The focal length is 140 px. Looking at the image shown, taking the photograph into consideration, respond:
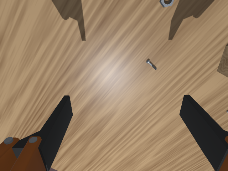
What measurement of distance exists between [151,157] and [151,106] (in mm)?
150

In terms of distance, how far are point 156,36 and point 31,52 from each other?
201mm

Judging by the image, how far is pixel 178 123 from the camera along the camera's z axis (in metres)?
0.298

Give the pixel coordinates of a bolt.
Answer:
(151, 64)

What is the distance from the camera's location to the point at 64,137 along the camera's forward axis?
1.053ft

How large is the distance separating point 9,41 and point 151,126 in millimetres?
298

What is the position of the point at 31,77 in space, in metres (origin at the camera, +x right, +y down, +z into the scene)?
(-0.146, -0.015, 0.254)

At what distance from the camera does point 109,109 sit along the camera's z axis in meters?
0.284

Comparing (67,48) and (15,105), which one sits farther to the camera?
(15,105)

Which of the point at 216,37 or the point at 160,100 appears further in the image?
the point at 160,100

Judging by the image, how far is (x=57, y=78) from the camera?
255 mm

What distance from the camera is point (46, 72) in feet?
0.817

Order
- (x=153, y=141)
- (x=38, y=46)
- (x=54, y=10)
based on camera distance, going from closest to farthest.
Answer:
(x=54, y=10), (x=38, y=46), (x=153, y=141)

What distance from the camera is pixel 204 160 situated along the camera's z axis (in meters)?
0.352

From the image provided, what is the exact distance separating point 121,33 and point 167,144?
0.262m

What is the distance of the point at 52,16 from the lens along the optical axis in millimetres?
210

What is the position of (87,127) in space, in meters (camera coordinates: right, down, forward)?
(-0.056, 0.088, 0.305)

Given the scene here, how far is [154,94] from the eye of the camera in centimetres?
26.8
